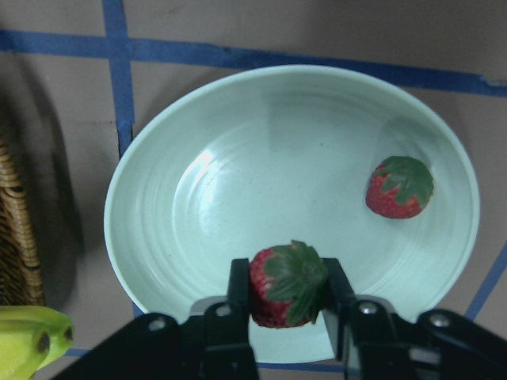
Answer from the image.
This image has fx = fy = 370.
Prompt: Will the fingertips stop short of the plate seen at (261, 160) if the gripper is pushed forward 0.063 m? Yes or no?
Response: no

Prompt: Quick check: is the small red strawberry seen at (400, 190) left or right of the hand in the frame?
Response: right

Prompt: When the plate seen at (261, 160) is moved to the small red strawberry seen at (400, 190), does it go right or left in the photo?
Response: right

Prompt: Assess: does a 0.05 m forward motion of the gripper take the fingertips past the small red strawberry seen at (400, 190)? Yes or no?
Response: yes

